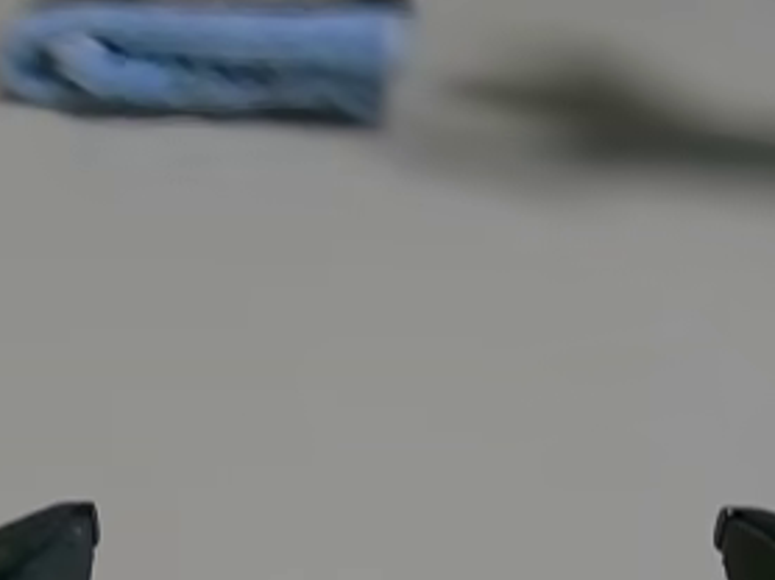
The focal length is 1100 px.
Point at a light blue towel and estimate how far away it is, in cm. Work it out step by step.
Location: (71, 57)
Opposite edges: (201, 111), (202, 5)
Span in the image = sqrt((202 - 201)^2 + (111 - 5)^2) = 106 px
Physical span ≈ 4.2 cm
Depth = focal length * physical span / span in the image = 1100 * 4.2 / 106 = 43.6 cm
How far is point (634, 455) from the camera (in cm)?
28.8
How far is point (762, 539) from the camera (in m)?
0.111
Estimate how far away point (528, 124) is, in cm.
45.5
